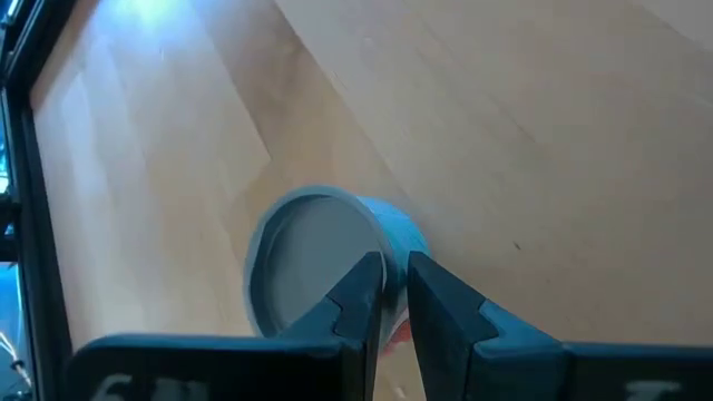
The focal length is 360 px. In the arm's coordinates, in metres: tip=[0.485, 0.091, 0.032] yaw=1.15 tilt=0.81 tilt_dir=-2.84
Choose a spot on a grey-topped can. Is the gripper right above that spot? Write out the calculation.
Grey-topped can: pixel (318, 262)
Spot straight below the gripper: (432, 270)
Offset right in the picture ≈ -0.027 m
Offset up in the picture ≈ 0.002 m
Picture right, in the arm's axes = (cos(yaw), sin(yaw)) = (cos(1.15), sin(1.15)) = (0.408, 0.913)
Picture up, in the arm's axes = (-sin(yaw), cos(yaw)) = (-0.913, 0.408)
Move = offset right * picture right + offset up * picture up = -0.027 * (0.408, 0.913) + 0.002 * (-0.913, 0.408) = (-0.013, -0.024) m
New position = tip + move = (0.485, 0.091) + (-0.013, -0.024) = (0.472, 0.067) m
Length of the move = sqrt((-0.013)^2 + (-0.024)^2) = 0.027 m
Lined up (within 0.02 m)? 0.027 >= 0.02, so no
